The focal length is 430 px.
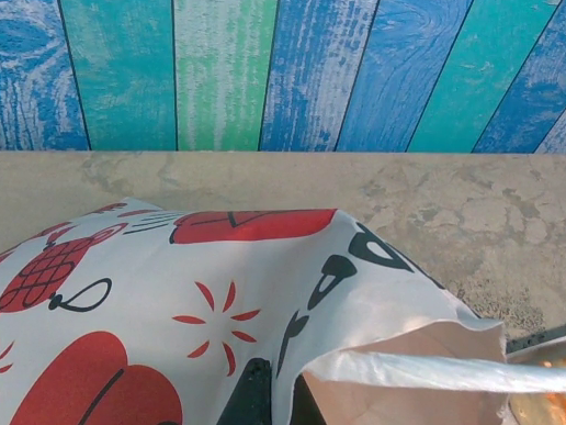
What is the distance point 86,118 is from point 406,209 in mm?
353

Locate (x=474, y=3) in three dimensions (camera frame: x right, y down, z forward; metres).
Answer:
(0.187, -0.203, 0.430)

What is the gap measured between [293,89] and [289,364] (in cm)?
41.3

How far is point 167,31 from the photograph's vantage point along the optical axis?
398mm

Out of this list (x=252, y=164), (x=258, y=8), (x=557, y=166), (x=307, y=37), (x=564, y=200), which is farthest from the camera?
(x=557, y=166)

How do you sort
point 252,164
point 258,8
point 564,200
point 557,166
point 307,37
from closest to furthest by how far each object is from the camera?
point 258,8, point 307,37, point 252,164, point 564,200, point 557,166

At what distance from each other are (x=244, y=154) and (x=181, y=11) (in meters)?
0.157

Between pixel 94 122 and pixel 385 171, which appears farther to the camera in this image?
pixel 385 171

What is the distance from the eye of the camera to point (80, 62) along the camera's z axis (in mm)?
402

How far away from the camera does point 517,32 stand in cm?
46.0

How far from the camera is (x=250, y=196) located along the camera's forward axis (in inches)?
17.43

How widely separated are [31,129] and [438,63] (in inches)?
17.22

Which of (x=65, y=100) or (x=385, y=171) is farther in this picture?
(x=385, y=171)

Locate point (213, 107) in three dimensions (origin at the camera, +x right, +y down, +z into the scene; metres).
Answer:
(-0.075, -0.112, 0.462)

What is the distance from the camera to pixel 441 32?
446mm

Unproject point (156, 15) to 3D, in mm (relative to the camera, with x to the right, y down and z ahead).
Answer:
(-114, -176, 386)

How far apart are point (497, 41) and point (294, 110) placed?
224 millimetres

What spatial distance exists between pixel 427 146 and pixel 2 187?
0.480 meters

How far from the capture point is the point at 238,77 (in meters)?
0.443

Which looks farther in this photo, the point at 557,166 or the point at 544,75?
the point at 557,166

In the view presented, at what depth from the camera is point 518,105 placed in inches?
20.94

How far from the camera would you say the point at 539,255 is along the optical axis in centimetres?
44.9

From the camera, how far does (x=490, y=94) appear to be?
0.513 metres
